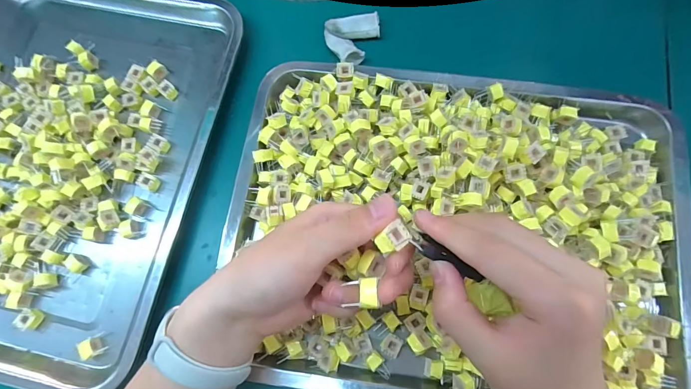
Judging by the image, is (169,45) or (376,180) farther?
(169,45)

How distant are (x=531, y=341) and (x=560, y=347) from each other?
0.040ft

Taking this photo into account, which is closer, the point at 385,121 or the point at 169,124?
the point at 385,121

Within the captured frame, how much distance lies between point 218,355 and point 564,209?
0.905 feet

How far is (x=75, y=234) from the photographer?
34.2 centimetres

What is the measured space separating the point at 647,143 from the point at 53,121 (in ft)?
1.794

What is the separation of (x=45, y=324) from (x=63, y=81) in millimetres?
237

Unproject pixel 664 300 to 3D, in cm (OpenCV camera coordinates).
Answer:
(26.7, 8.9, 30.5)

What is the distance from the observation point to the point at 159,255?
321 millimetres

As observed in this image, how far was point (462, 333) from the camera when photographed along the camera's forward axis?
0.613 feet

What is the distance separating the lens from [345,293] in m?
0.215

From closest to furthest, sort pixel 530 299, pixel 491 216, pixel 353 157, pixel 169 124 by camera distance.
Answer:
pixel 530 299 < pixel 491 216 < pixel 353 157 < pixel 169 124

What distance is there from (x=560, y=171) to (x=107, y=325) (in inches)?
16.00

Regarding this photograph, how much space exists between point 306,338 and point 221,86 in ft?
0.815

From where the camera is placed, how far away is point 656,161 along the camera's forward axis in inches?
13.30

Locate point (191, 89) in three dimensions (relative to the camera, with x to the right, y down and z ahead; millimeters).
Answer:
(-161, -109, 385)

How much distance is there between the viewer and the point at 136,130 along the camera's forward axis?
367mm

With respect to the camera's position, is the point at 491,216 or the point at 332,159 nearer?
the point at 491,216

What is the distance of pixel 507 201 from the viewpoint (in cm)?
31.3

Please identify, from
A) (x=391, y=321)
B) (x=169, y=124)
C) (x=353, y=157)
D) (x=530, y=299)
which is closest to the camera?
(x=530, y=299)

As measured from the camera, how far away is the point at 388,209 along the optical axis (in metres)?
0.197

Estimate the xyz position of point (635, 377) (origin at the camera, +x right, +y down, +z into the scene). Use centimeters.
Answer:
(22.4, 14.1, 27.9)

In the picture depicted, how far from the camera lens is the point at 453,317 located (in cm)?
18.8
